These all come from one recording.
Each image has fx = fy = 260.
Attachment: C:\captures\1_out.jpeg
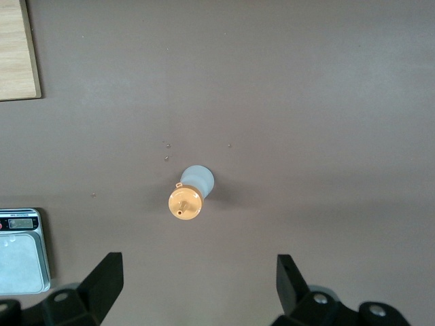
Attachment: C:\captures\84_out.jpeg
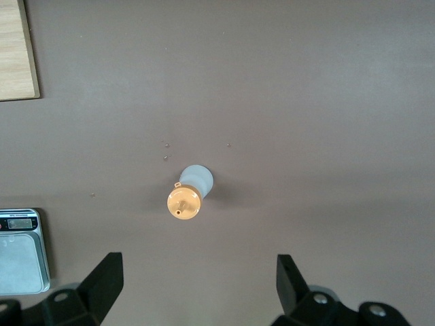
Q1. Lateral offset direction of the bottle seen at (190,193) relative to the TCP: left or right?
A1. Left.

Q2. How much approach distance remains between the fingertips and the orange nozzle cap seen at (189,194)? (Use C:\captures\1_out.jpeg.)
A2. About 247 mm.

